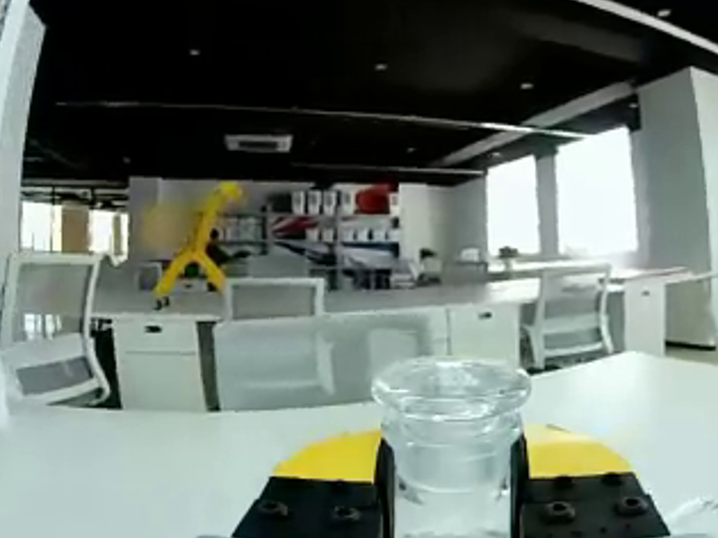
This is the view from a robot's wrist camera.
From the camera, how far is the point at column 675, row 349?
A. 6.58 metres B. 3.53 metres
B
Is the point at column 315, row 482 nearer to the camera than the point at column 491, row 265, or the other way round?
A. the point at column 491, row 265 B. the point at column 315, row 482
B
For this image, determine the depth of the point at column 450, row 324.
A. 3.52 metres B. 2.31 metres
B
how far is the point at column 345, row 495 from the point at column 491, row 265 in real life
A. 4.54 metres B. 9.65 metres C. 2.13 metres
A
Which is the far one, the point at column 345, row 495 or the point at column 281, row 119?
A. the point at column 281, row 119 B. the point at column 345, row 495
A
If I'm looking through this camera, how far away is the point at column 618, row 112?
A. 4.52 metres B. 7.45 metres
A
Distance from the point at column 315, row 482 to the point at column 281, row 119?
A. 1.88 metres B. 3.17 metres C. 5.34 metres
C
